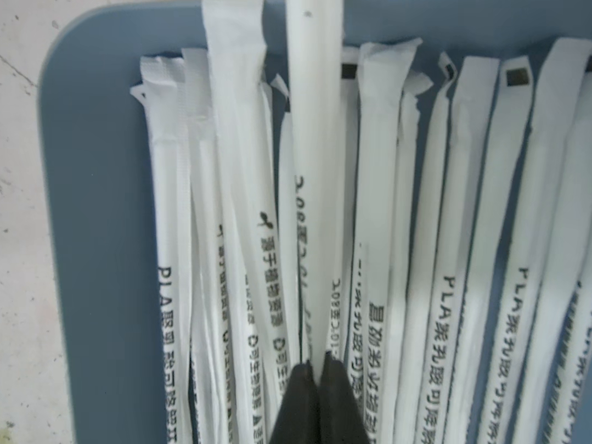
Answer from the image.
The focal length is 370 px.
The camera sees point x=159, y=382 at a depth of 0.163m.
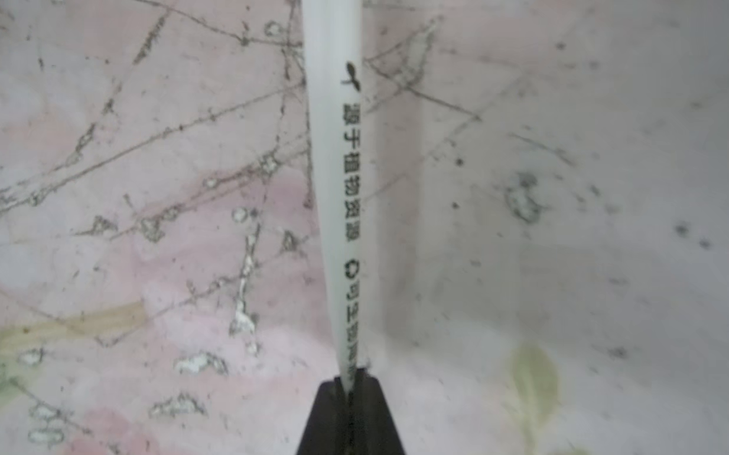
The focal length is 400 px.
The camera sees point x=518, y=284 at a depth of 0.114m.
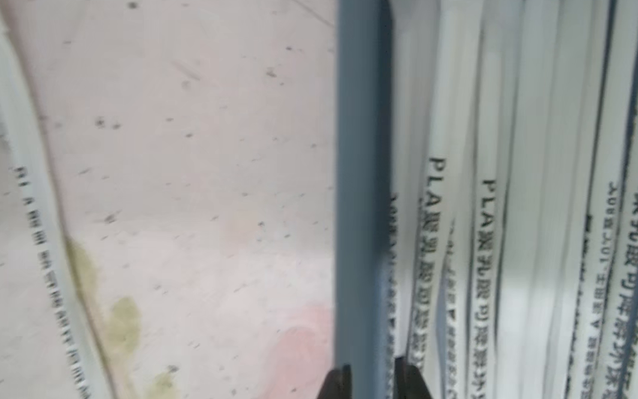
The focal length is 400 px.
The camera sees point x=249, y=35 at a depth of 0.140m.
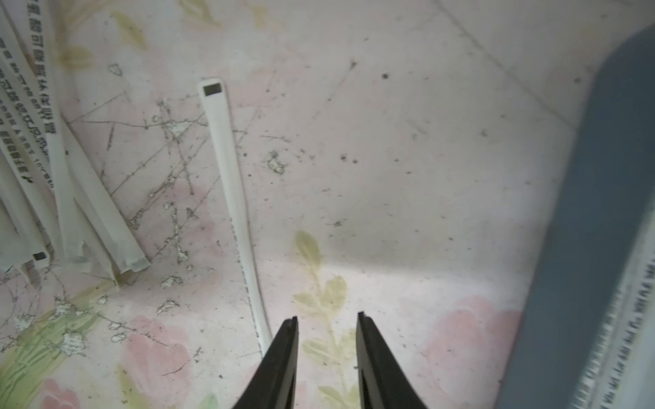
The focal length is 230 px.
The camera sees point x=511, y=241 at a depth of 0.118m.
